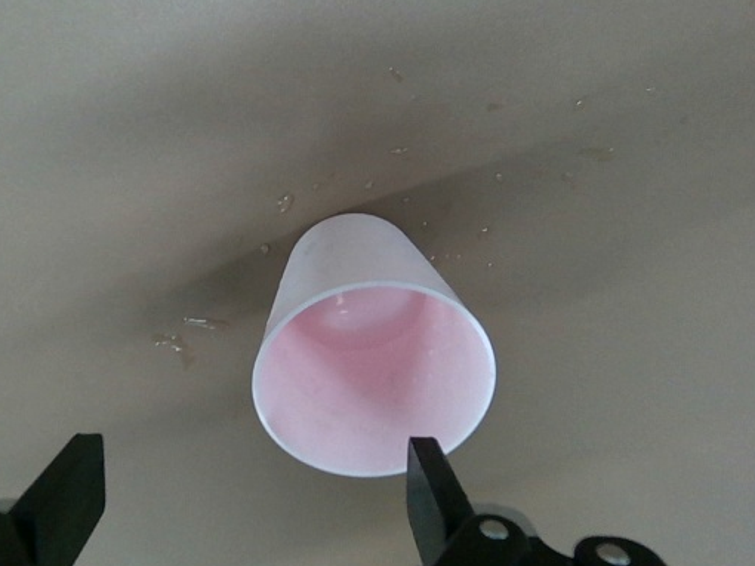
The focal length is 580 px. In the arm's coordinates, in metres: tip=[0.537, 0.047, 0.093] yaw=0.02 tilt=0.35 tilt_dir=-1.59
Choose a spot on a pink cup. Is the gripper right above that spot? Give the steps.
Pink cup: at (393, 375)
Going straight down, the gripper lands at: (262, 390)
Error right in the image ~ 0.051 m
Error up in the image ~ -0.028 m (as if seen from straight overhead; perspective puts the point's pixel above the landing spot)
Image right, in the arm's axes = (cos(yaw), sin(yaw)) = (cos(0.02), sin(0.02)) = (1.000, 0.020)
Image up, in the arm's axes = (-sin(yaw), cos(yaw)) = (-0.020, 1.000)
Move = error right * image right + error up * image up = 0.051 * (1.000, 0.020) + (-0.028) * (-0.020, 1.000) = (0.052, -0.027) m
Goal = tip + move = (0.537, 0.047) + (0.052, -0.027) = (0.589, 0.020) m
Distance to move = sqrt(0.052**2 + (-0.027)**2) = 0.059 m
Lined up (within 0.02 m)? 0.059 >= 0.02, so no
